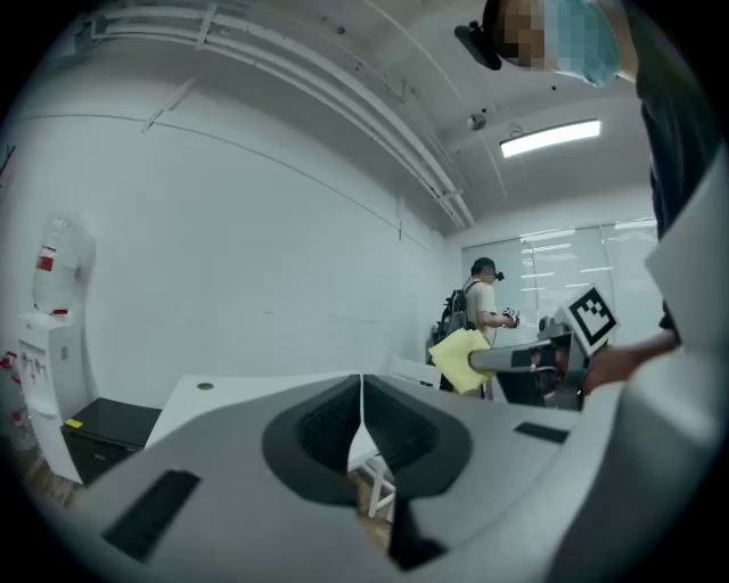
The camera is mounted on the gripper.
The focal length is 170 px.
Between point (311,198) and point (368,294), what's closest to the camera?
Answer:
point (311,198)
Give a pixel on a yellow cloth, and its distance along the optical axis in metres.
Answer:
(460,358), 0.2 meters
For my depth test, please say which of point (496,358) and point (442,247) is the farther object.
Answer:
point (442,247)
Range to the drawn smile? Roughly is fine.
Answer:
I can't find the drawn smile in this picture.
